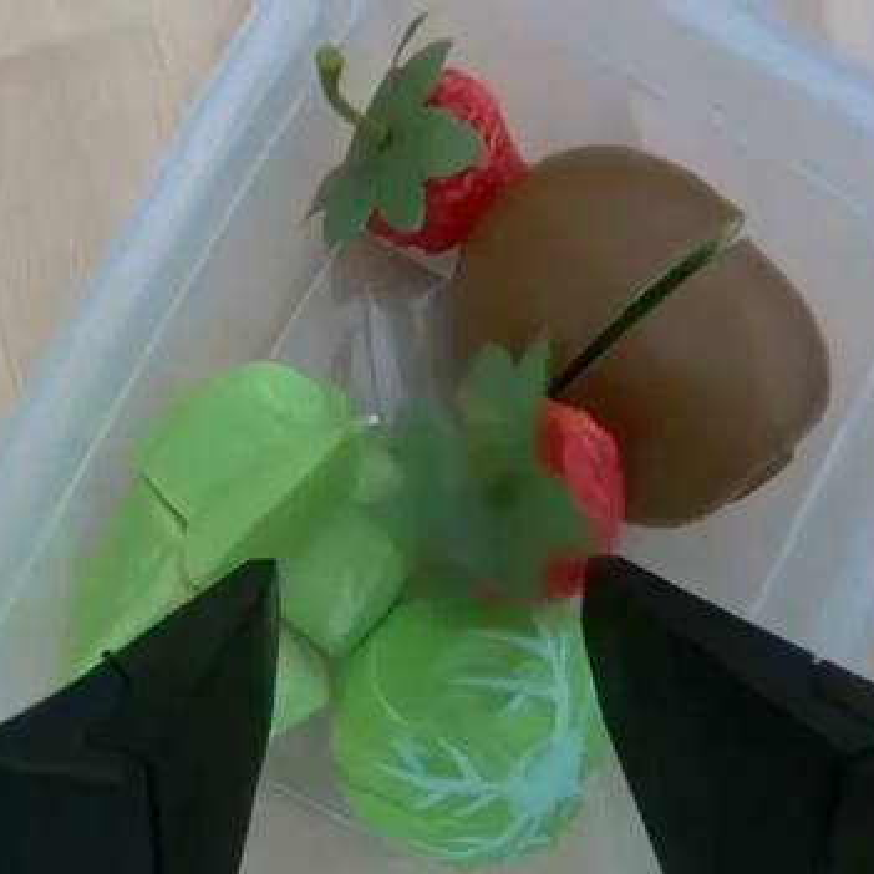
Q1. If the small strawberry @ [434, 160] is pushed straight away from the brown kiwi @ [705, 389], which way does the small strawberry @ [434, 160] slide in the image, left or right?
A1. Left.

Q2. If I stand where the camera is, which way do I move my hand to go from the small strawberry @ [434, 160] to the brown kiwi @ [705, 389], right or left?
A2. Right.

